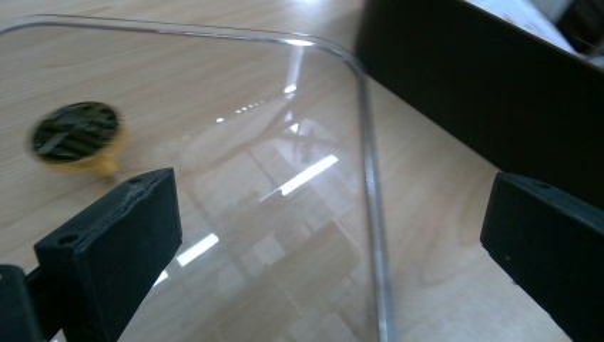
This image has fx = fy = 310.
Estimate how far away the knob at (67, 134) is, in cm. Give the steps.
Actual span ≈ 3.3 cm
Edge pixels: (32, 130), (124, 142)
Span in pixels = √((124 - 32)² + (142 - 130)²) = 93 px
Depth = focal length · actual span / span in pixels = 310 · 3.3 / 93 = 11.0 cm
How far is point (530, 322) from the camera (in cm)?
12.1
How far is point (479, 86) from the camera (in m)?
0.150
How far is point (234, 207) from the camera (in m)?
0.141
